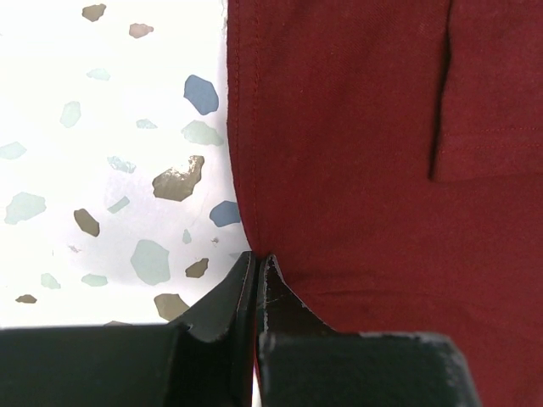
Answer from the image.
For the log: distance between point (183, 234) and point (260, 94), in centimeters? Estimated: 7.0 cm.
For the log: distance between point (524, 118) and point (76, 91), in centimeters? Estimated: 18.4 cm.
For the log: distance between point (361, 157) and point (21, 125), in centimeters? Estimated: 13.8 cm.
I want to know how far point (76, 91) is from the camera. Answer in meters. 0.126 m, roughly.
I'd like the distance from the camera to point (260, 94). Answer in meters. 0.131 m from the camera.
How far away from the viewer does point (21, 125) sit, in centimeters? About 12.8 cm from the camera.
